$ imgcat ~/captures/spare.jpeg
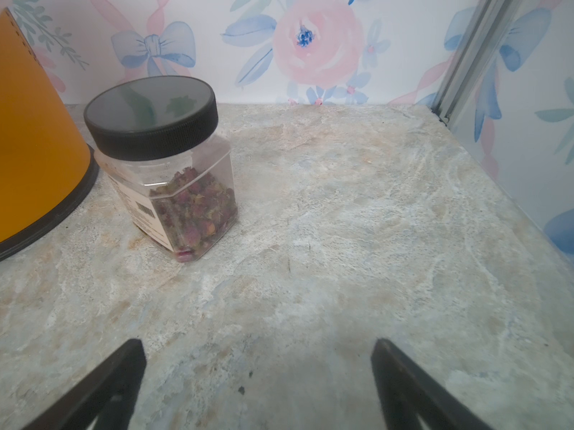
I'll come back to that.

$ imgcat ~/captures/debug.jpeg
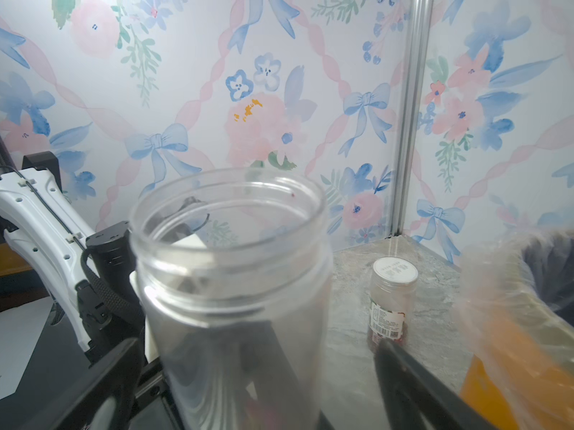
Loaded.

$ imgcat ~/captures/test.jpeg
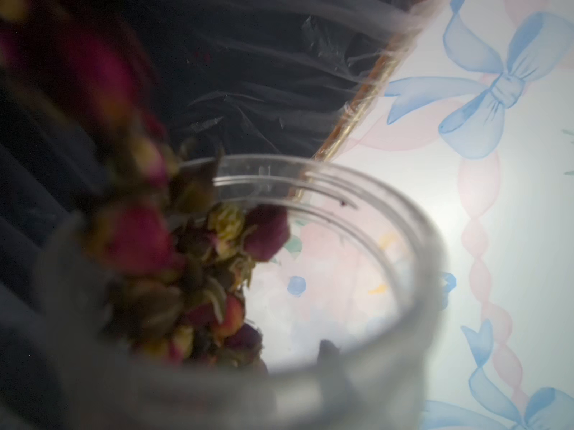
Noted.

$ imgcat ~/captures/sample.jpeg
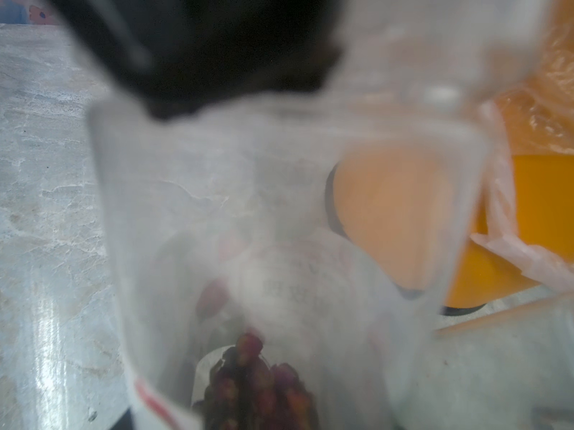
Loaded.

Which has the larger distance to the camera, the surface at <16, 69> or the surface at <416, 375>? The surface at <16, 69>
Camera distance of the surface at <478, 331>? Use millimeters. 301 millimeters
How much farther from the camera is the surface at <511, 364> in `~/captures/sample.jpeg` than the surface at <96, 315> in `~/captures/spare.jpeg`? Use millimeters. 116 millimeters
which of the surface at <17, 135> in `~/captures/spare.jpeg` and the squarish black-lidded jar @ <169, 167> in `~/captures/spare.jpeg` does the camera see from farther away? The surface at <17, 135> in `~/captures/spare.jpeg`
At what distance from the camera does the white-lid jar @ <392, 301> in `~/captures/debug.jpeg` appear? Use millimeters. 405 millimeters
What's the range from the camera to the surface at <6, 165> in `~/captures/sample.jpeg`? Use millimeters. 233 millimeters
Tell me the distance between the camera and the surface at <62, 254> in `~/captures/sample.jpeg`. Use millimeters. 206 millimeters
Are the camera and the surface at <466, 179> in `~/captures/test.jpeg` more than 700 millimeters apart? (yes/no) No
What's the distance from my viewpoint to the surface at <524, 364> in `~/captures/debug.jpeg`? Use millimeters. 201 millimeters
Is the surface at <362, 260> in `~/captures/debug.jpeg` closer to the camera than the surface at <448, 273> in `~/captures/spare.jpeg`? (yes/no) No
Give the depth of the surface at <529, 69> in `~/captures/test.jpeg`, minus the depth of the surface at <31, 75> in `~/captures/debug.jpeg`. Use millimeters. -160 millimeters
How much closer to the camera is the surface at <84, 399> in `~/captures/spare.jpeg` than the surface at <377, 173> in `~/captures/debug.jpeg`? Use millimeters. 747 millimeters
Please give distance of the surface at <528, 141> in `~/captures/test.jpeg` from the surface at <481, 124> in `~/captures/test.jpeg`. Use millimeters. 47 millimeters
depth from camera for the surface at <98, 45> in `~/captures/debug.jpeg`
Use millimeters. 467 millimeters
